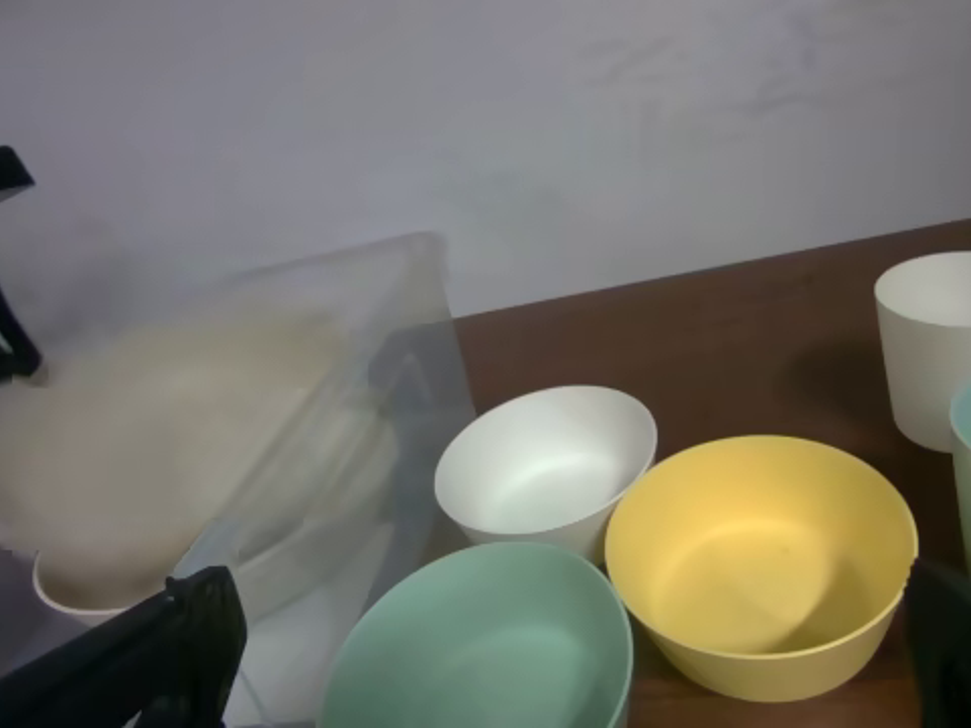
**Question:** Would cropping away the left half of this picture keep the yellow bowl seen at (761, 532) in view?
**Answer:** yes

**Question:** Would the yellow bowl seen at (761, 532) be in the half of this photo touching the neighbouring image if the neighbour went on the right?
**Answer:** yes

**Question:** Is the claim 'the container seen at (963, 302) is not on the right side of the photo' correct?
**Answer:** no

